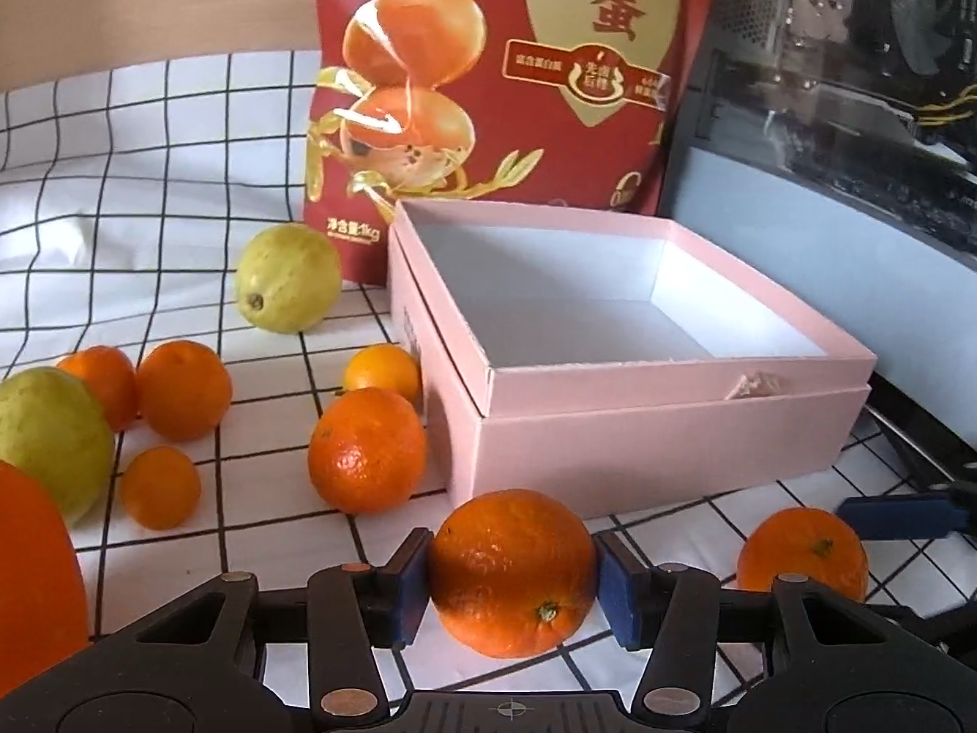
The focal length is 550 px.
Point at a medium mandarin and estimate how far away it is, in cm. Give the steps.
Pixel: (367, 449)
Edge pixels: (367, 387), (367, 514)
Apparent span = 514 − 387 = 127 px
Real span ≈ 4.4 cm
Distance = focal length × real span / apparent span = 550 × 4.4 / 127 = 19.1 cm
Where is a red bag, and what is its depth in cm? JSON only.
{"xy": [508, 67], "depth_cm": 28.7}
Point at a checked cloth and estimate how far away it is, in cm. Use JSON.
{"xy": [141, 170], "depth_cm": 30.2}
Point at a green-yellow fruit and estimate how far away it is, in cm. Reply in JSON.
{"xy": [44, 440], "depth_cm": 12.7}
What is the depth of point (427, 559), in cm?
12.6
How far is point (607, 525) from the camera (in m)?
0.206
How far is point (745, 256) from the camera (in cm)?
35.6
